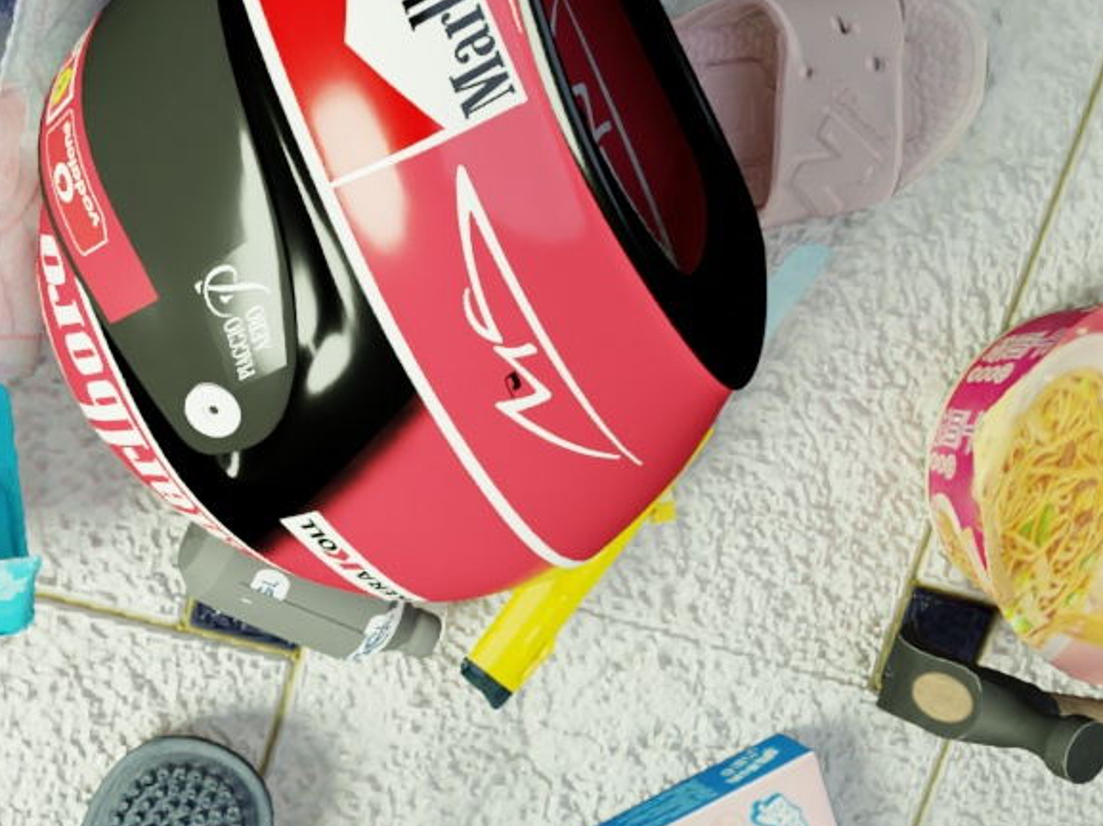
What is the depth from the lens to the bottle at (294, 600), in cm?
70.3
